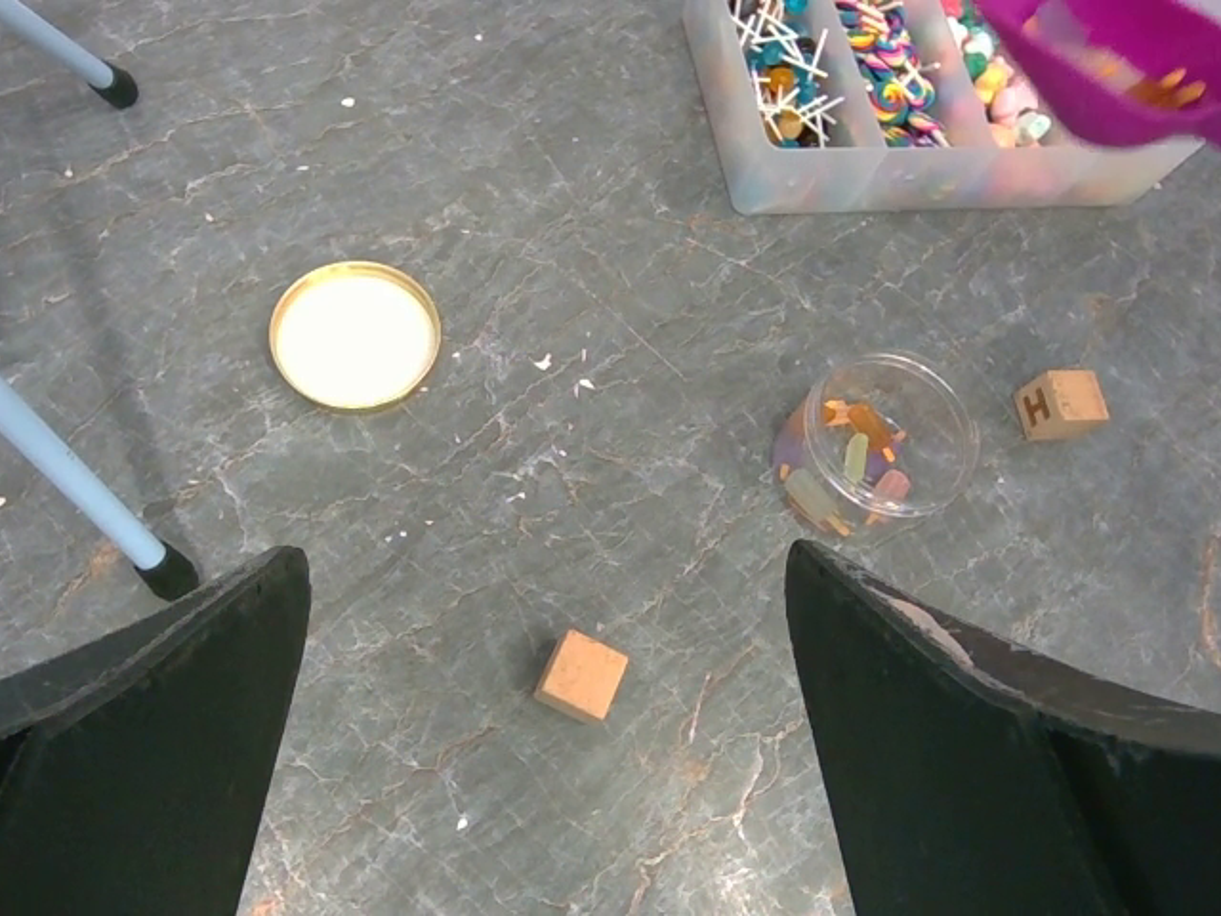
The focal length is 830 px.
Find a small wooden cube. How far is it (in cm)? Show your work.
Pixel: (584, 672)
Edge pixels: (565, 713), (598, 642)
Span in pixels = √((598 − 565)² + (713 − 642)²) = 78 px
Actual span ≈ 3.3 cm
Depth = focal length × actual span ÷ span in pixels = 830 × 3.3 ÷ 78 = 35.1 cm
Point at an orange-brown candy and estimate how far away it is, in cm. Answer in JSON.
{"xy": [870, 424], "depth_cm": 43.7}
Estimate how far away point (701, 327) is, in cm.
46.3
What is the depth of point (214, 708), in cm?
10.6
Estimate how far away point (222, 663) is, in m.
0.109
